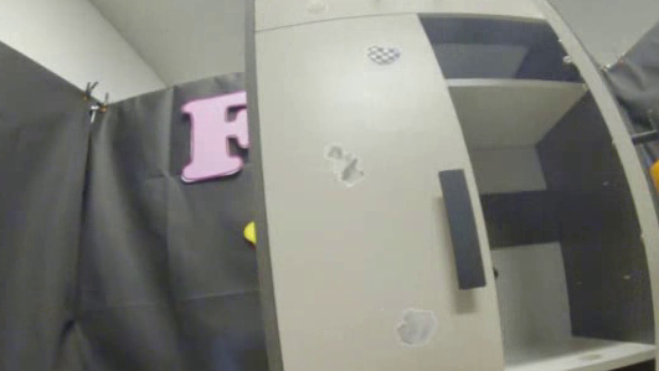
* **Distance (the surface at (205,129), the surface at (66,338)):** 784 millimetres
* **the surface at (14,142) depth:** 809 millimetres
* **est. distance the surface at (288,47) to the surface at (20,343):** 880 millimetres
